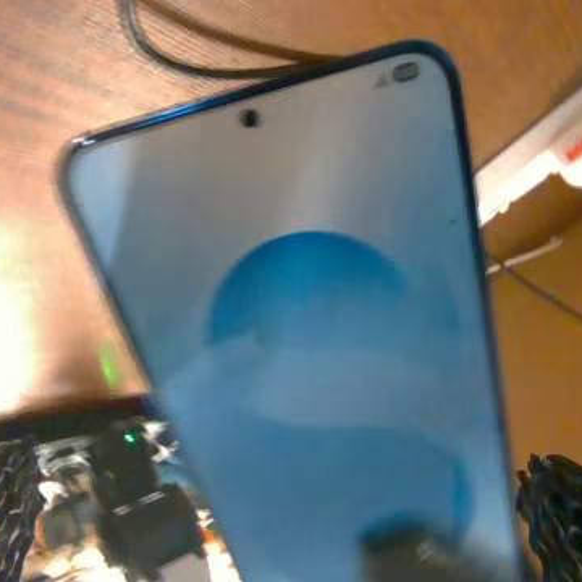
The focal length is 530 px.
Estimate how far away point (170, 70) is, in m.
0.219
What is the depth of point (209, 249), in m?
0.099
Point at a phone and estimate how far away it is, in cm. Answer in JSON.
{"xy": [270, 202], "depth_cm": 9.6}
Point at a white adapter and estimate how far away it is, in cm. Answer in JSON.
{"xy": [573, 144], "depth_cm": 39.7}
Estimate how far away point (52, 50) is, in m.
0.189
